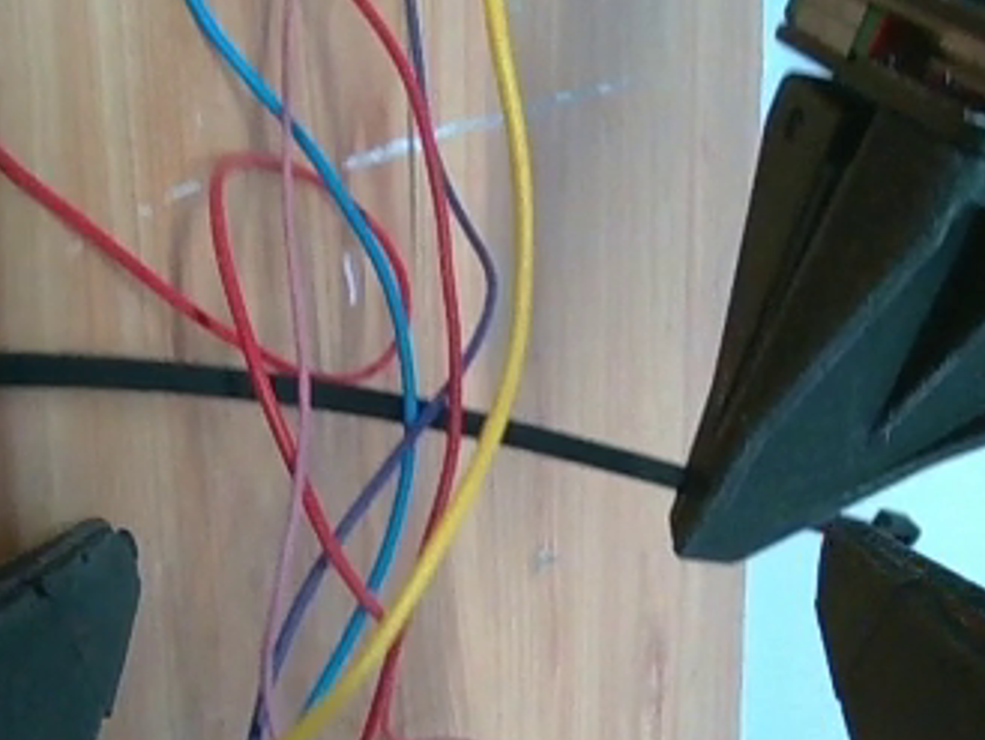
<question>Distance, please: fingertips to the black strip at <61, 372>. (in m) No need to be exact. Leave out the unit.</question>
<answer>0.05</answer>
